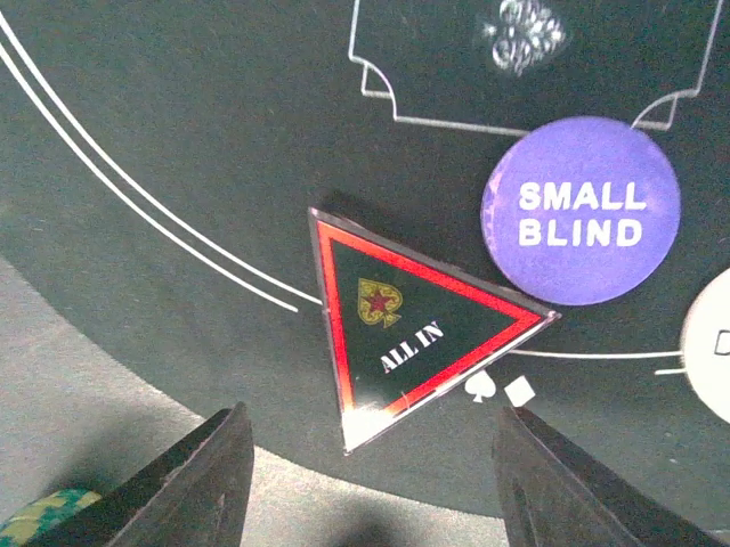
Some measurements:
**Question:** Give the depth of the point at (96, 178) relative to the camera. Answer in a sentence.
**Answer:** It's 13.4 centimetres away.

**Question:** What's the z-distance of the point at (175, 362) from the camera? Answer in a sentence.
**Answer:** Its depth is about 13.9 centimetres.

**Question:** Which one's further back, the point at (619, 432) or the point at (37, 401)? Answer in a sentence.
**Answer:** The point at (37, 401) is farther.

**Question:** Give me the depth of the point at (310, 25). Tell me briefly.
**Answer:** About 11.8 centimetres from the camera.

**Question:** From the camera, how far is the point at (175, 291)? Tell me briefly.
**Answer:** Roughly 13.5 centimetres from the viewpoint.

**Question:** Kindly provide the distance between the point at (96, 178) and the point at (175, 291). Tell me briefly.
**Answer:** Estimated: 4.2 centimetres.

